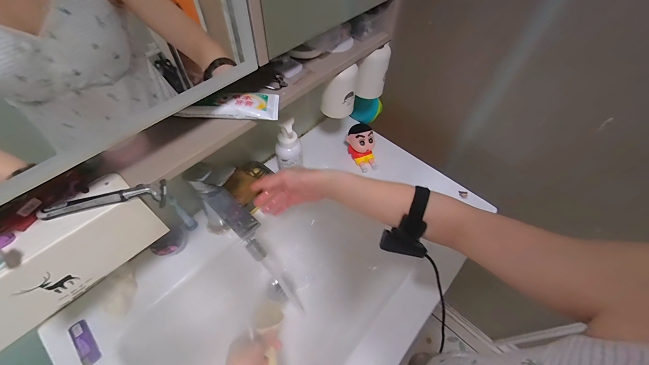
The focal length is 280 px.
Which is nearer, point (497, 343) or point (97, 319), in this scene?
point (97, 319)

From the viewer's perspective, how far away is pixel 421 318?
52.8cm

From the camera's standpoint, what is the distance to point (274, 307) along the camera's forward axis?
0.510 m

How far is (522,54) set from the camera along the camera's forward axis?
1.041 feet

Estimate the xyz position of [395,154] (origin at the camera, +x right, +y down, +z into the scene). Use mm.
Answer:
(188, -75, 747)

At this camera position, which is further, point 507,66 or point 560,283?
point 507,66

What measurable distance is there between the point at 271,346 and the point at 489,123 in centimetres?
51.9

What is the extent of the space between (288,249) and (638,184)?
65.1cm

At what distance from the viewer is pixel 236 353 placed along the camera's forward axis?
403 mm

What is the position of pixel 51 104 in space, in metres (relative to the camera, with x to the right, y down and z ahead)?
(-0.537, -0.154, 0.552)

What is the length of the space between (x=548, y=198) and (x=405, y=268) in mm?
297

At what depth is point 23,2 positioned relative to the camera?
1.491 ft

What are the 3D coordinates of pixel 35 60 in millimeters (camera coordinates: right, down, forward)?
(-505, -213, 491)

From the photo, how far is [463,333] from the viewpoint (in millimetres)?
1195

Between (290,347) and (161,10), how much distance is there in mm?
738

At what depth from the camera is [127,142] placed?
34.8 cm

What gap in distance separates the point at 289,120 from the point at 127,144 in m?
0.287

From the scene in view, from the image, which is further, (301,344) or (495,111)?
(301,344)

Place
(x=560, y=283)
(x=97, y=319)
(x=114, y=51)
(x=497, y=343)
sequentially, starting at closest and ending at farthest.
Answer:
(x=560, y=283)
(x=97, y=319)
(x=114, y=51)
(x=497, y=343)

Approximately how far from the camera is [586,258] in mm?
246

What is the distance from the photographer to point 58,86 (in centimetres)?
54.1

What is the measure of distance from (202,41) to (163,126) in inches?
13.64

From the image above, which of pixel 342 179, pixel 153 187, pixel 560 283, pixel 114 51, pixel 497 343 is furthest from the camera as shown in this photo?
pixel 497 343
